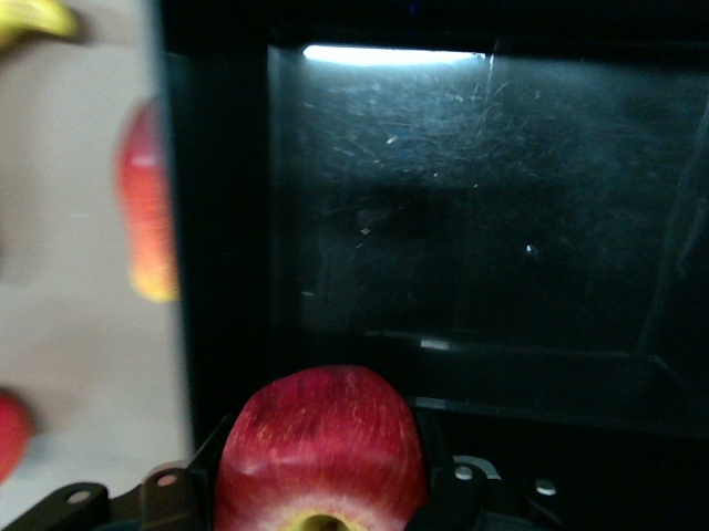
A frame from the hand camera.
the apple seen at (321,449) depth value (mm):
118
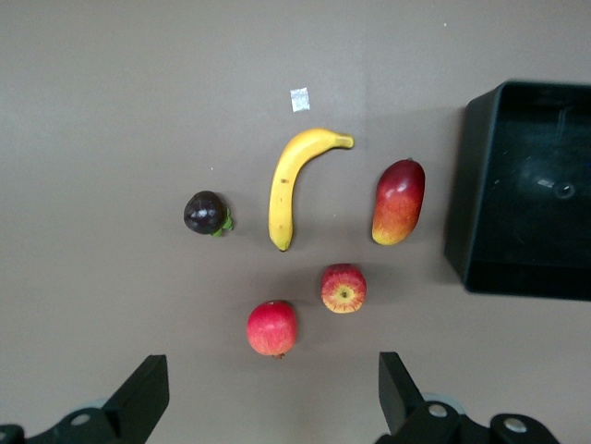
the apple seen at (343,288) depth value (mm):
495
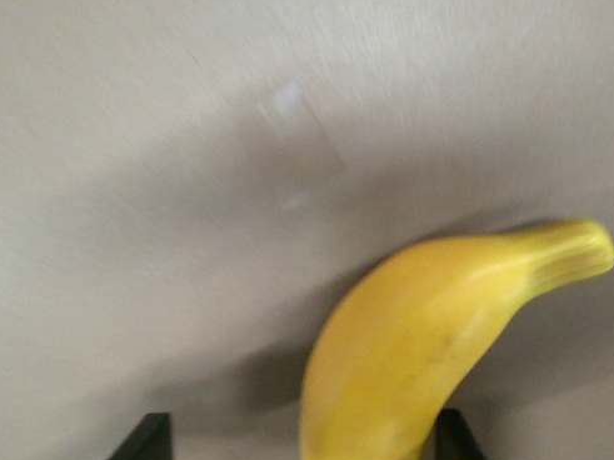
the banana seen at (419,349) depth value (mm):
127
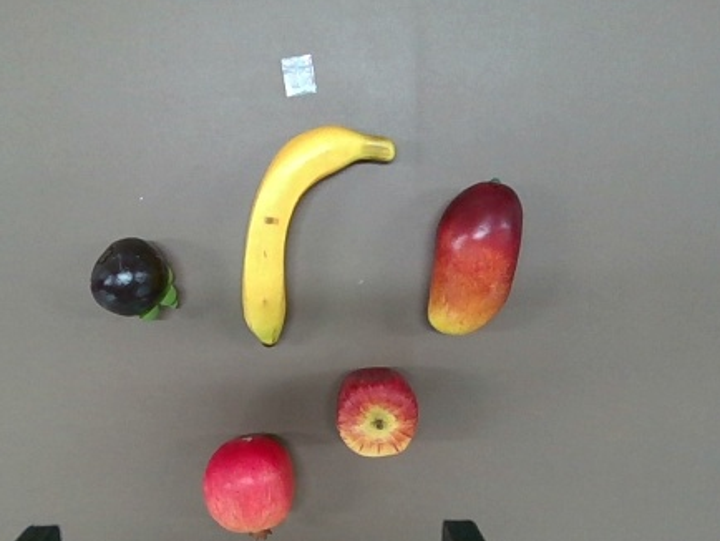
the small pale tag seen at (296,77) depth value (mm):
511
